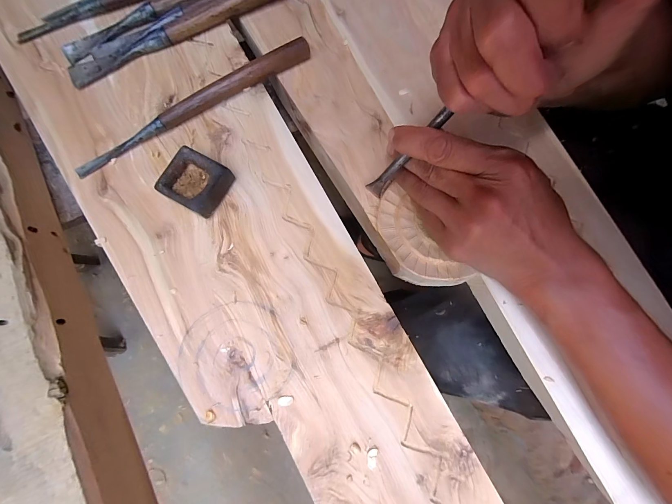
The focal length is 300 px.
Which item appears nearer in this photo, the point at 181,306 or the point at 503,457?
the point at 181,306

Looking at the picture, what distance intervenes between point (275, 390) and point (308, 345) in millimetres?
45

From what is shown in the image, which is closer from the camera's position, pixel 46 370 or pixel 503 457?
pixel 46 370

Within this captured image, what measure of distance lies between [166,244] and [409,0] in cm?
35.5

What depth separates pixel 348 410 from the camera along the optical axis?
25.1cm

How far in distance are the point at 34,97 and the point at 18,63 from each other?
4.8cm

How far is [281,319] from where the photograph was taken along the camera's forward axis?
0.263 m

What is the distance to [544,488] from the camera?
766 millimetres

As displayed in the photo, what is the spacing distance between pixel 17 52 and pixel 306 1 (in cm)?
30.9

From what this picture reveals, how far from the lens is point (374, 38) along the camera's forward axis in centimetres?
31.3

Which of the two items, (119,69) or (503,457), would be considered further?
(503,457)

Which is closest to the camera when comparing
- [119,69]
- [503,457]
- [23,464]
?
[23,464]

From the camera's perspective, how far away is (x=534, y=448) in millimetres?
803

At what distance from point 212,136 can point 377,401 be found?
0.285m

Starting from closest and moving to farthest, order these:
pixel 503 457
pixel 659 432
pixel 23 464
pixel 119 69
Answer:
pixel 659 432, pixel 23 464, pixel 119 69, pixel 503 457

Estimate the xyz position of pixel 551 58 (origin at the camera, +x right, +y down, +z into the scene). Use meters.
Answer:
(0.106, -0.095, 0.150)

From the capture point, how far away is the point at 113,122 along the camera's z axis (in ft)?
0.986

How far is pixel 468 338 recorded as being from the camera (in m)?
0.347

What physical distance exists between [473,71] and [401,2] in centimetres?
23.6

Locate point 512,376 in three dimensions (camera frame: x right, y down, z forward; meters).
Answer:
(0.195, 0.139, 0.336)

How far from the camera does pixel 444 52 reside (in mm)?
184

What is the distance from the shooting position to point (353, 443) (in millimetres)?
246

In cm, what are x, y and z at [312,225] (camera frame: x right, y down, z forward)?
(-2.2, -2.4, 27.8)
